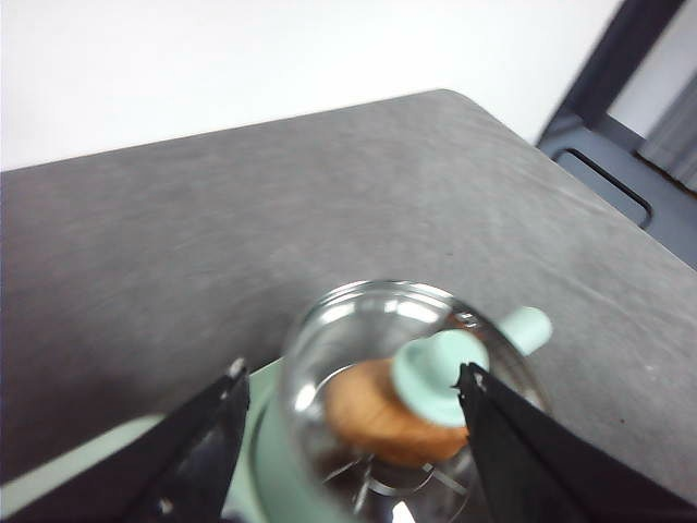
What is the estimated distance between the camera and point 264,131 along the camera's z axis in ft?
2.06

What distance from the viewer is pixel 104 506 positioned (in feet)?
0.23

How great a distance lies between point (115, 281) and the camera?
41.8cm

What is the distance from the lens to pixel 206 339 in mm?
409

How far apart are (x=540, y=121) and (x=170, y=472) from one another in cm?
143.0

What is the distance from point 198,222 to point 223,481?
41.6 cm

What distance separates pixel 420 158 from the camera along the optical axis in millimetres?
706

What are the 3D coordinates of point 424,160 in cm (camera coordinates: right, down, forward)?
(9.6, -14.5, 70.7)

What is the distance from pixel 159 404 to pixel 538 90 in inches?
44.70

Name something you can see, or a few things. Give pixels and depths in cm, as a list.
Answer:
- knob (436, 377): 23.7 cm

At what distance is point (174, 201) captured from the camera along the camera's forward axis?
1.642 feet

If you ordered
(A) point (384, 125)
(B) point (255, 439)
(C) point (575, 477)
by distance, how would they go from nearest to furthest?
(C) point (575, 477)
(B) point (255, 439)
(A) point (384, 125)

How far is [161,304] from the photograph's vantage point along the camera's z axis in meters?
0.42

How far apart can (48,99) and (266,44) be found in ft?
0.76

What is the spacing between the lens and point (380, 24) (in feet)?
2.18

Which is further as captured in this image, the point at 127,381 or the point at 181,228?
the point at 181,228

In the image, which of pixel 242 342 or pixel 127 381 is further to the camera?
pixel 242 342

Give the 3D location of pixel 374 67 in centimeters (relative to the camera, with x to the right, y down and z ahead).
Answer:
(2.5, -28.2, 71.7)
